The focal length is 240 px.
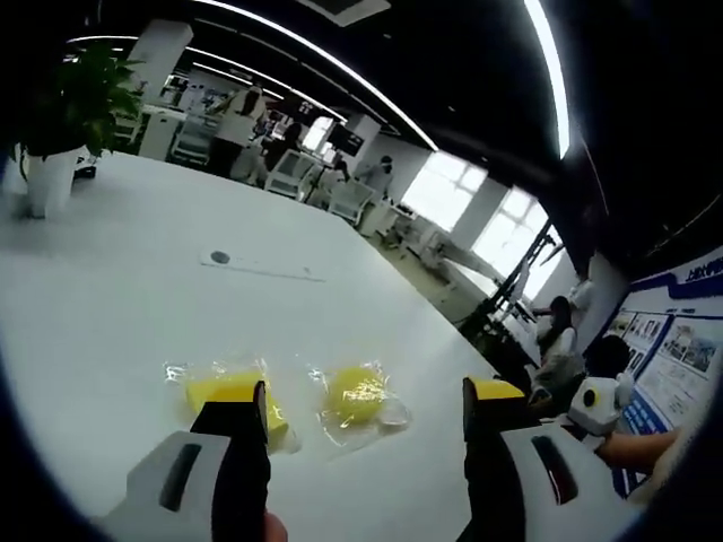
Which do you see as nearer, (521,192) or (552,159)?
(552,159)

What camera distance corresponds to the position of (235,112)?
1806 mm

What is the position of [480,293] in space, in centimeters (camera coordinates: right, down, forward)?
(103.4, 19.1, 197.4)

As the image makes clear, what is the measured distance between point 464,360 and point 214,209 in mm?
822

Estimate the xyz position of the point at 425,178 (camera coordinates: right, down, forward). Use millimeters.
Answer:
(1495, -2325, 5560)

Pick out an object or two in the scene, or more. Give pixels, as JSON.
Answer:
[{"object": "potted plant", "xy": [62, 119]}]

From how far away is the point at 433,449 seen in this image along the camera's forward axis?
0.939 ft

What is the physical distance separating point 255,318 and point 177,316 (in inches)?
5.01

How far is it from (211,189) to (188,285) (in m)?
0.515

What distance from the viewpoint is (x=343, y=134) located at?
10.718 ft

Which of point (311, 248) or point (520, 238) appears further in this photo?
point (520, 238)

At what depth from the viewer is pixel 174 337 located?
0.221 metres

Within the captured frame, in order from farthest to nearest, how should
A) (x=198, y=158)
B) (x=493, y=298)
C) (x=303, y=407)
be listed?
(x=198, y=158) > (x=493, y=298) > (x=303, y=407)

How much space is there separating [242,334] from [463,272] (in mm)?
2281

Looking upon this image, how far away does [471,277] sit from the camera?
2319 mm

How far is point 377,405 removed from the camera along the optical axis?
0.921 feet

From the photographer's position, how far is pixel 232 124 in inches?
73.69

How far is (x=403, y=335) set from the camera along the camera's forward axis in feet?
1.822
